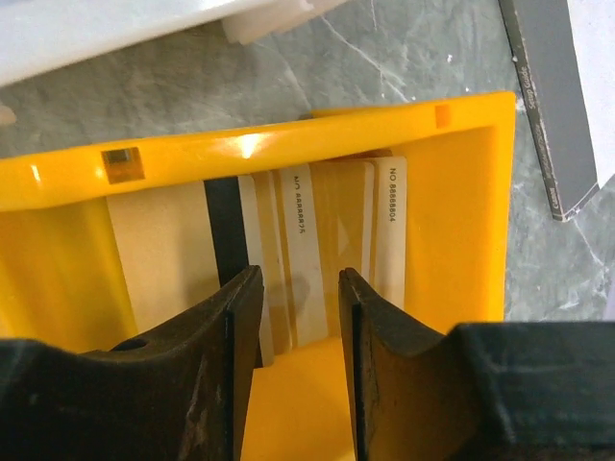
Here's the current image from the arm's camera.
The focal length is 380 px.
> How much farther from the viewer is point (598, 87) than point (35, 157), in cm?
19.6 centimetres
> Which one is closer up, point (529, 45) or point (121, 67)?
point (121, 67)
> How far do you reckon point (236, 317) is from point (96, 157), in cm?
5.2 centimetres
